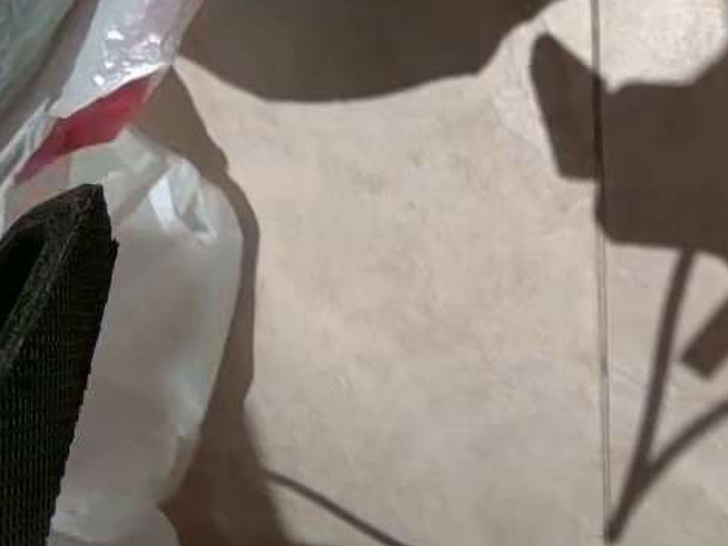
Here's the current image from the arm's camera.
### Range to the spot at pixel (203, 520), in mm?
509 mm.

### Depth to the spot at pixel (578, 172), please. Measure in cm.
36.1 cm.

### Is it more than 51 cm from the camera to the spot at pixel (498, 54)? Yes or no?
No.

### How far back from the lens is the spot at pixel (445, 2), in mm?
360 mm.

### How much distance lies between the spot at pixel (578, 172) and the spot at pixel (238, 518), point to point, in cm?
25.1 cm.

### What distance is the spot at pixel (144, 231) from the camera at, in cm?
40.5 cm.

